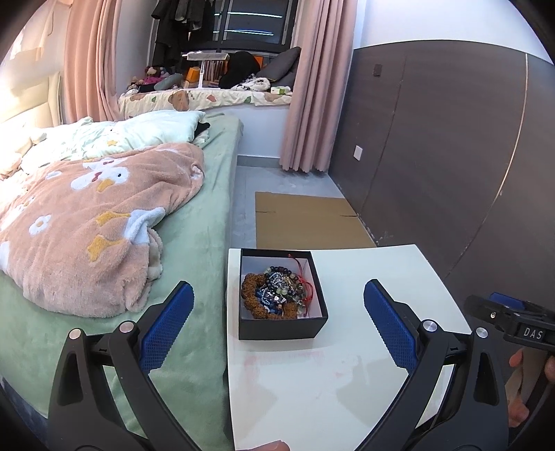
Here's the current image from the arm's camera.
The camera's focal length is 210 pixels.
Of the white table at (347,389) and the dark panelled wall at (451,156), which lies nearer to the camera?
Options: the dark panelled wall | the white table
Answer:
the white table
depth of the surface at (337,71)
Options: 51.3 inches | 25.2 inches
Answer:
51.3 inches
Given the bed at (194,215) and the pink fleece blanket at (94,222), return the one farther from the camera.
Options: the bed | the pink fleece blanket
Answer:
the bed
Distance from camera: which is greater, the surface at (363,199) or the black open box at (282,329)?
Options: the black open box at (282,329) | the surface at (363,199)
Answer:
the surface at (363,199)
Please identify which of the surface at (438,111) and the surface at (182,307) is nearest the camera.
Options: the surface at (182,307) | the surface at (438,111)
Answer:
the surface at (182,307)
